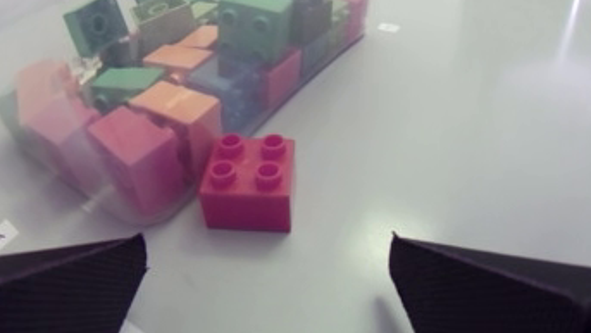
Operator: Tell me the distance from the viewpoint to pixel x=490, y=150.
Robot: ~17.3 cm.
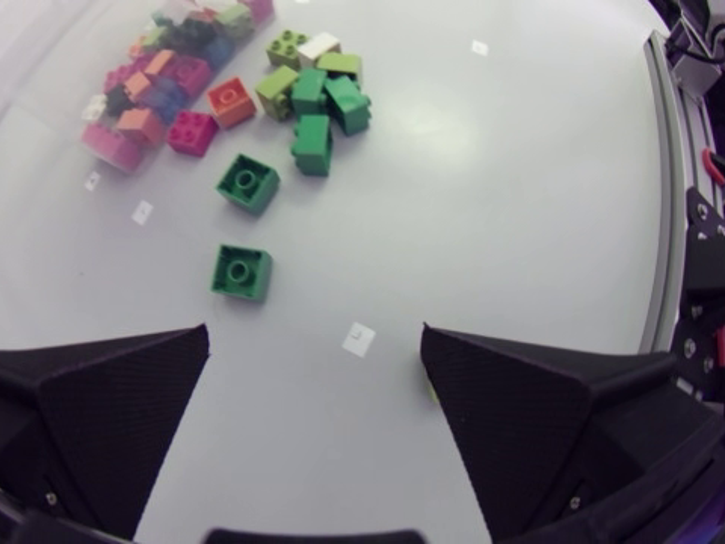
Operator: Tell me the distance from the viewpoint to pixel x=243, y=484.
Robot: ~19.7 cm.
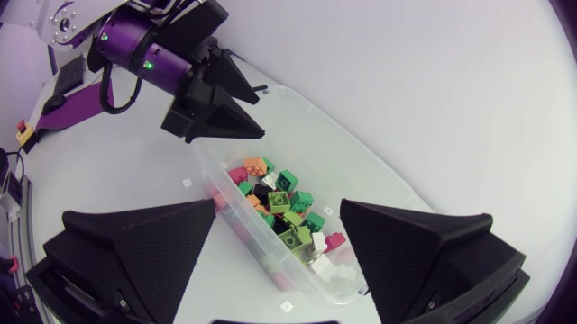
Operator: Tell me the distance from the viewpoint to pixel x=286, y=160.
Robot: ~37.8 cm.
